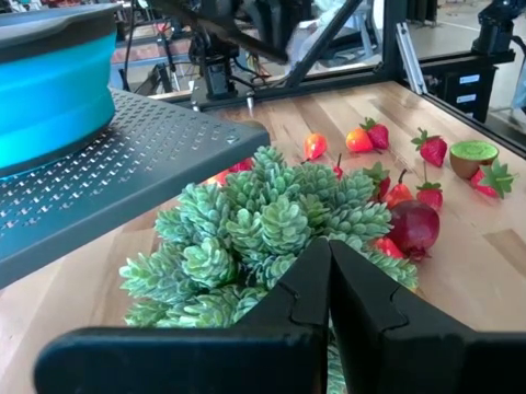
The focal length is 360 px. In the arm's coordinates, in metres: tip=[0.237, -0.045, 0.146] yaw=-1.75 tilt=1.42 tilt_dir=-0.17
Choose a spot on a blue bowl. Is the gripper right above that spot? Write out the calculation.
Blue bowl: at (29, 103)
Spot straight below the gripper: below the image
Gap right in the image ≈ -0.159 m
Gap up in the image ≈ 0.115 m
Image right, in the arm's axes = (cos(yaw), sin(yaw)) = (cos(-1.75), sin(-1.75)) = (-0.178, -0.984)
Image up, in the arm's axes = (-sin(yaw), cos(yaw)) = (0.984, -0.178)
Move = gap right × image right + gap up × image up = -0.159 × (-0.178, -0.984) + 0.115 × (0.984, -0.178) = (0.141, 0.136) m
Target = tip + move = (0.237, -0.045) + (0.141, 0.136) = (0.378, 0.091) m
Distance to move = √(0.141² + 0.136²) = 0.196 m
Lined up (within 0.02 m)? 0.196 ≥ 0.02, so no
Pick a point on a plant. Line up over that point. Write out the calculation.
Plant: at (239, 229)
Spot straight below the gripper: below the image
Gap right in the image ≈ -0.038 m
Gap up in the image ≈ 0.053 m
Image right, in the arm's axes = (cos(yaw), sin(yaw)) = (cos(-1.75), sin(-1.75)) = (-0.178, -0.984)
Image up, in the arm's axes = (-sin(yaw), cos(yaw)) = (0.984, -0.178)
Move = gap right × image right + gap up × image up = -0.038 × (-0.178, -0.984) + 0.053 × (0.984, -0.178) = (0.059, 0.028) m
Target = tip + move = (0.237, -0.045) + (0.059, 0.028) = (0.296, -0.017) m
Distance to move = √(0.059² + 0.028²) = 0.065 m
Lined up to begin with (within 0.02 m)? 0.065 ≥ 0.02, so no
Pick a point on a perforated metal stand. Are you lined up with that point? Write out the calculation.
Perforated metal stand: at (20, 219)
Spot straight below the gripper: below the image
Gap right in the image ≈ -0.160 m
Gap up in the image ≈ 0.073 m
Image right, in the arm's axes = (cos(yaw), sin(yaw)) = (cos(-1.75), sin(-1.75)) = (-0.178, -0.984)
Image up, in the arm's axes = (-sin(yaw), cos(yaw)) = (0.984, -0.178)
Move = gap right × image right + gap up × image up = -0.160 × (-0.178, -0.984) + 0.073 × (0.984, -0.178) = (0.100, 0.144) m
Target = tip + move = (0.237, -0.045) + (0.100, 0.144) = (0.337, 0.099) m
Distance to move = √(0.100² + 0.144²) = 0.175 m
Lined up (within 0.02 m)? 0.175 ≥ 0.02, so no
